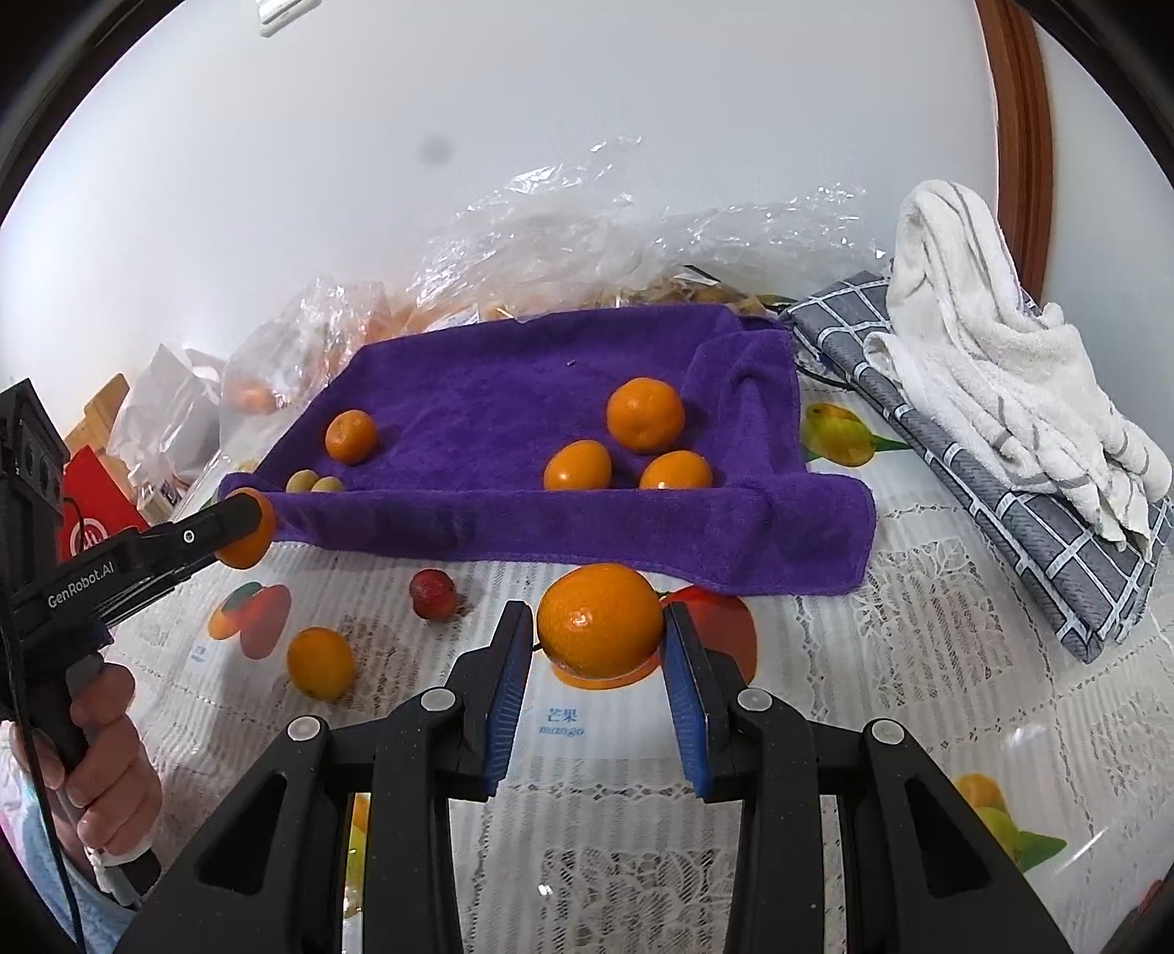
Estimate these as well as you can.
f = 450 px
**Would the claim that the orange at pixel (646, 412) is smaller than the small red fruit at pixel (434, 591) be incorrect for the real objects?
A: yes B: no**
A

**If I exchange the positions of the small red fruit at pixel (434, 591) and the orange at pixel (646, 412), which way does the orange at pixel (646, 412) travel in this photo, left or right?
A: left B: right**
A

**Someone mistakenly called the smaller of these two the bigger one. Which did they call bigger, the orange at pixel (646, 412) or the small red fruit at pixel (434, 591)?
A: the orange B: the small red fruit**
B

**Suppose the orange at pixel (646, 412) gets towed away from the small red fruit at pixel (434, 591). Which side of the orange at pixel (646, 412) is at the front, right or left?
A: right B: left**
A

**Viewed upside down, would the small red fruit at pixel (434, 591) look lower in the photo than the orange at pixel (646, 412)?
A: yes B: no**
B

